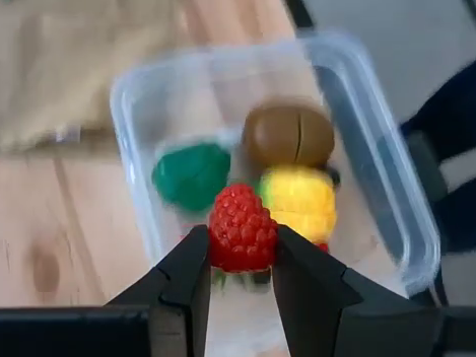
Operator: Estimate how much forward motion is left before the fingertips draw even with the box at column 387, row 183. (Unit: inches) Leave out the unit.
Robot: 4.4
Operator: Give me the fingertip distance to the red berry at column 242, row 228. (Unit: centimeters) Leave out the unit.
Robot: 1.3
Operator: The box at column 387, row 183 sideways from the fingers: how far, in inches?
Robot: right by 4.1
